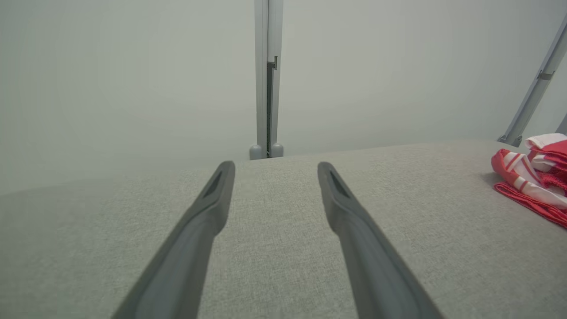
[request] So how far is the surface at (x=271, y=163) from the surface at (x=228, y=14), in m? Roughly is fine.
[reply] 0.38 metres
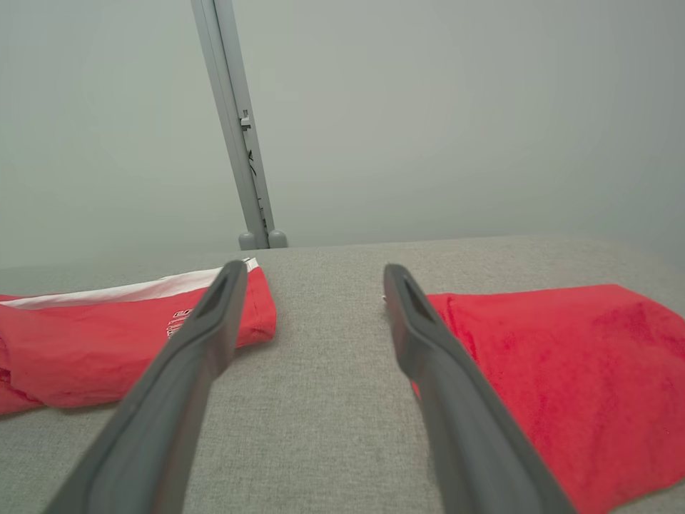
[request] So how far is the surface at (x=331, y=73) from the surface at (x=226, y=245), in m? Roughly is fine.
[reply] 0.42 metres
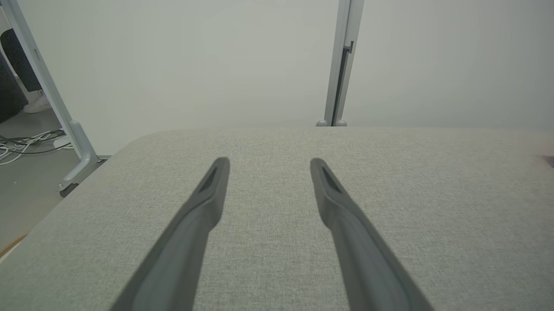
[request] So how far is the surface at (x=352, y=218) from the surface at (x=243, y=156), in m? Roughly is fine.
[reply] 0.30 metres
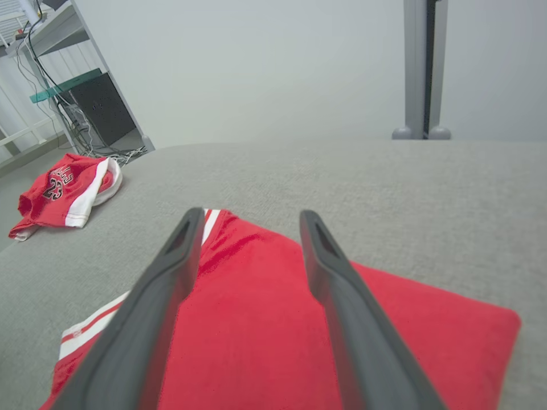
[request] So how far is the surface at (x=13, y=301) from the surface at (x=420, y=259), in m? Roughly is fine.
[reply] 0.38 metres
